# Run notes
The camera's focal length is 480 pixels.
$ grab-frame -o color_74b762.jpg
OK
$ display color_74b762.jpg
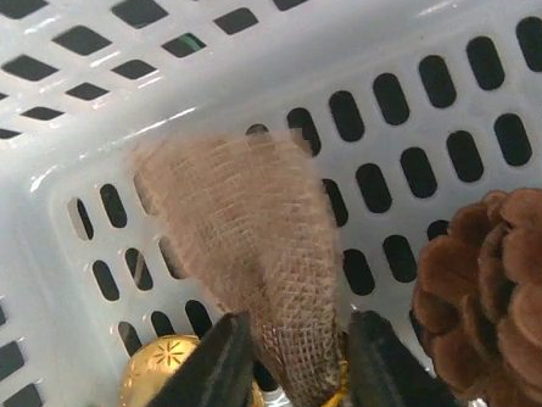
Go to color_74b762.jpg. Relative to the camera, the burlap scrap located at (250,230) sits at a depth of 3.6 inches.
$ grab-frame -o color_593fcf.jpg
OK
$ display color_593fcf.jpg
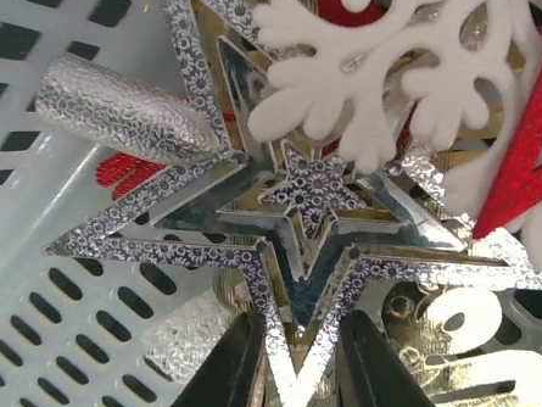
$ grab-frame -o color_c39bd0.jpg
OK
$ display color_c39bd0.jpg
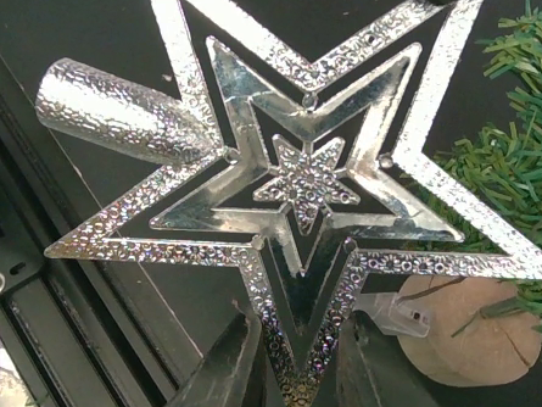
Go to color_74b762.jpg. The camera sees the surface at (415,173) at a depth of 3.8 inches.
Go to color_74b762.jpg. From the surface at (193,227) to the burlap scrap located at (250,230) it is 0.4 inches.
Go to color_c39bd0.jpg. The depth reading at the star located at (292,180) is 3.2 inches.
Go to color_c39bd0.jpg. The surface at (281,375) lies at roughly 3.6 inches from the camera.
